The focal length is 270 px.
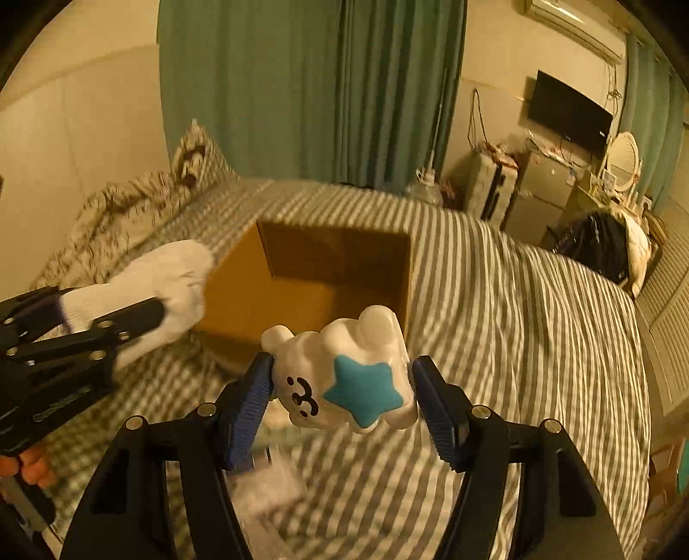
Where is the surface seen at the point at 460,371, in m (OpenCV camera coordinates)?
(0.145, 0.103, 0.296)

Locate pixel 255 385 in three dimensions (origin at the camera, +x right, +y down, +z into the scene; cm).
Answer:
(-3.2, 3.6, 9.0)

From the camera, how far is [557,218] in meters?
1.31

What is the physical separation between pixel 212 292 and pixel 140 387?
0.579 ft

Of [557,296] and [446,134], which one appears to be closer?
[557,296]

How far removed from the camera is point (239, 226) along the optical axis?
49.8 cm

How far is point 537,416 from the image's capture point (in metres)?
0.24

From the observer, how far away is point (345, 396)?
0.09 metres

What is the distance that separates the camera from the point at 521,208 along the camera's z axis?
1394mm

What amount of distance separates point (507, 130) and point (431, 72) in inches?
26.94

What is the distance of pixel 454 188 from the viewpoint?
172.0cm

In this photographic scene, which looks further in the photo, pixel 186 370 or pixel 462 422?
pixel 186 370

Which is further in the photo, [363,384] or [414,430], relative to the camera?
[414,430]

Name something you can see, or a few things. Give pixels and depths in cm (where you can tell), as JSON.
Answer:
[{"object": "glove", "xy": [159, 280]}, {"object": "white plush toy", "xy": [345, 370], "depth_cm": 9.3}, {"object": "box", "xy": [310, 280], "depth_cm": 40.2}, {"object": "clear plastic packet", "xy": [267, 483]}]

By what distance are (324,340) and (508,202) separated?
5.838 feet

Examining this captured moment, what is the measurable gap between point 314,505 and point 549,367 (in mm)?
350

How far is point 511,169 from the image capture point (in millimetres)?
1258

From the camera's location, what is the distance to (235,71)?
803mm
